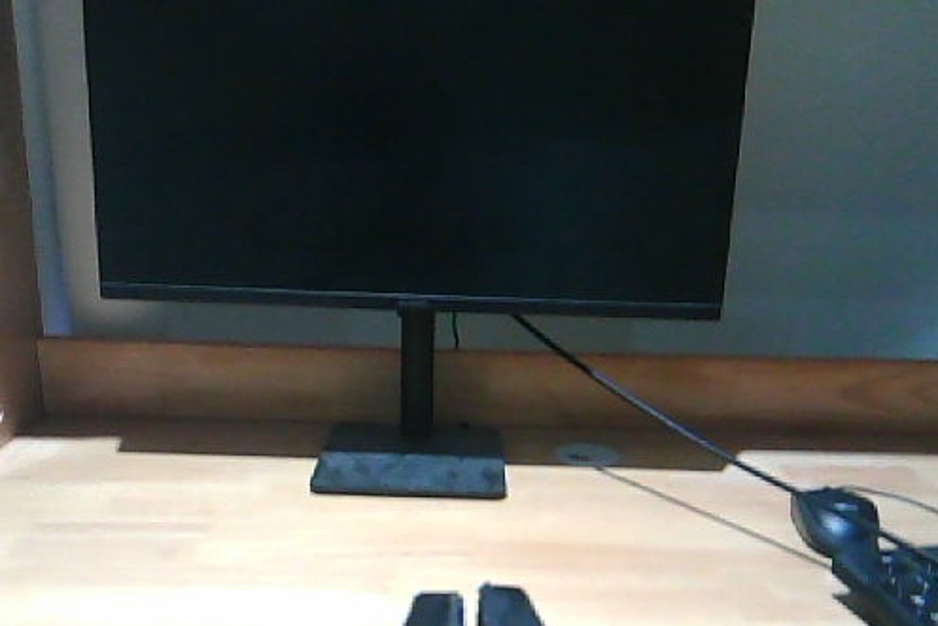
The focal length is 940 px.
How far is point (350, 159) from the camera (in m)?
0.784
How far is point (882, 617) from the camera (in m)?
0.625
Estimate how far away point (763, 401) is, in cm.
102.3
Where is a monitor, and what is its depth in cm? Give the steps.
Position in the image: (411, 150)
Endpoints: (97, 249), (727, 249)
Apparent size = 727 - 97 = 630 px
Real size ≈ 53.4 cm
Distance from the camera = focal length * real size / apparent size = 940 * 53.4 / 630 = 79.7 cm
